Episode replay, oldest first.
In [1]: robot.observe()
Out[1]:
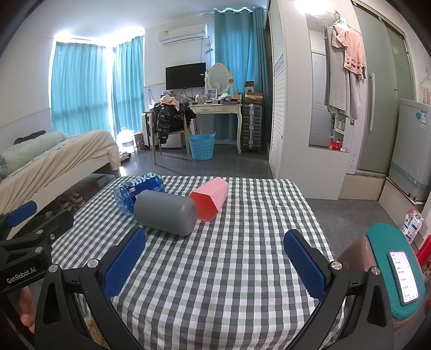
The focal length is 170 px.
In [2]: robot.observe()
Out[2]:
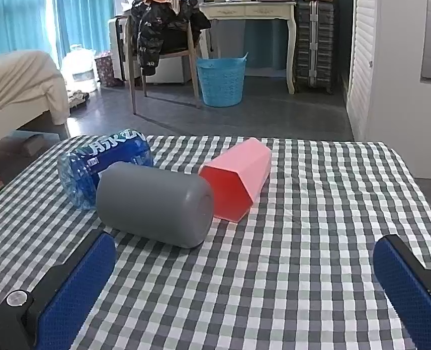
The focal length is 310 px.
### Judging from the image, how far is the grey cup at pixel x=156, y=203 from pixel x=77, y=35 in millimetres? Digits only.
3735

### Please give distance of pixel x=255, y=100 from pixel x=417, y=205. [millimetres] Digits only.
1965

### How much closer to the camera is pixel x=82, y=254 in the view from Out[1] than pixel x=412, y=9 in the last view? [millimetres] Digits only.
629

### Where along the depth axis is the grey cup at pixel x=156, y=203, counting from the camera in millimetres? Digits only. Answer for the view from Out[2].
272

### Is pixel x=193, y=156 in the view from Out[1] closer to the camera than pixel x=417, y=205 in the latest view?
Nope

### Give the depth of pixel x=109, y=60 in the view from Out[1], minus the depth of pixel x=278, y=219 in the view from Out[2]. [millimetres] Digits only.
2035

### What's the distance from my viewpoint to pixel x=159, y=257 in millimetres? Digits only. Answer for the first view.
239

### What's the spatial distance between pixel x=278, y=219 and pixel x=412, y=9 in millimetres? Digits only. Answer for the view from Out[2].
1048

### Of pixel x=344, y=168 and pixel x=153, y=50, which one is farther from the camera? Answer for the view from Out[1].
pixel x=153, y=50

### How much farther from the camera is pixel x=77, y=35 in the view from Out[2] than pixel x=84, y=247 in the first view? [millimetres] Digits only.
2960

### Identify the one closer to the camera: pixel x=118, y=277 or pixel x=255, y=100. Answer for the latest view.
pixel x=118, y=277

